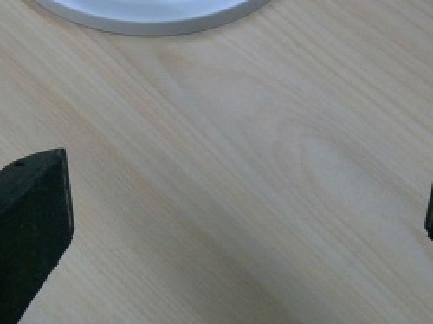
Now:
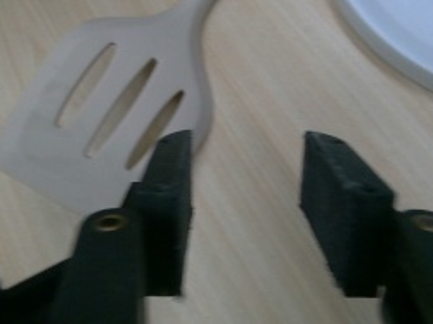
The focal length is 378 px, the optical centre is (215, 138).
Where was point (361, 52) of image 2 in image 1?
[23, 3]
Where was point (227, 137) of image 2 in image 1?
out of view
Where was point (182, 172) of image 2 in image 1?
on the gripper
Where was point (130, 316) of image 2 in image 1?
on the gripper
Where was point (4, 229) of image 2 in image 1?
out of view
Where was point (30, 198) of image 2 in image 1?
out of view
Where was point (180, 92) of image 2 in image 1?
out of view
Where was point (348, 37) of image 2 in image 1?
out of view
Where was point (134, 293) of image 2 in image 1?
on the gripper
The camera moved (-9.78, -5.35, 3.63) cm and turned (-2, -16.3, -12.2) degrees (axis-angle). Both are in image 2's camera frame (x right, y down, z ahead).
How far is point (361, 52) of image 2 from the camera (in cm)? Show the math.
In image 1: (23, 3)
Lens distortion: small
Without the rotation = (23, 3) rotated by (2, 16.3, 12.2) degrees = (172, -24)
Shift in x = 172 - 361 = -189 px
Pixels from centre = 172 - 215 = -43 px
Depth = (focal length · move right - pixels from centre · move ahead) / shift = (378 · (-9.78) - (-43) · 3.63) / (-189) = (-3696.84 - (-156.09)) / (-189) = -3540.75 / (-189) = 18.7 cm
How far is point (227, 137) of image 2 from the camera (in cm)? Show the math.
In image 1: out of view, so can't triangulate
Depth by eye ≈ 18.3 cm
